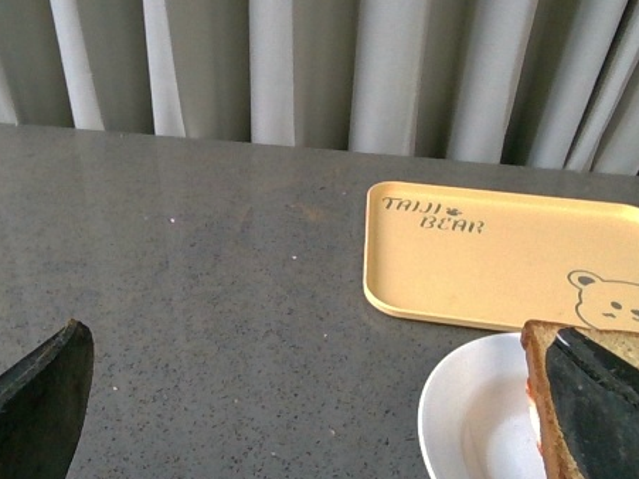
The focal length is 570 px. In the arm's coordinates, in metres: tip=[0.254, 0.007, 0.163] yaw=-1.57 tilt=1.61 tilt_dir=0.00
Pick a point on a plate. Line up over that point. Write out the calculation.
Plate: pixel (478, 438)
Spot straight below the gripper: below the picture
Gap right in the picture ~ 0.136 m
Gap up in the picture ~ 0.175 m
Picture right, in the arm's axes = (cos(yaw), sin(yaw)) = (cos(-1.57), sin(-1.57)) = (0.001, -1.000)
Picture up, in the arm's axes = (-sin(yaw), cos(yaw)) = (1.000, 0.001)
Move = gap right * picture right + gap up * picture up = 0.136 * (0.001, -1.000) + 0.175 * (1.000, 0.001) = (0.175, -0.136) m
Target = tip + move = (0.254, 0.007) + (0.175, -0.136) = (0.429, -0.129) m
Distance to move = sqrt(0.175**2 + (-0.136)**2) = 0.222 m
Lined up already (within 0.02 m)? 0.222 >= 0.02, so no
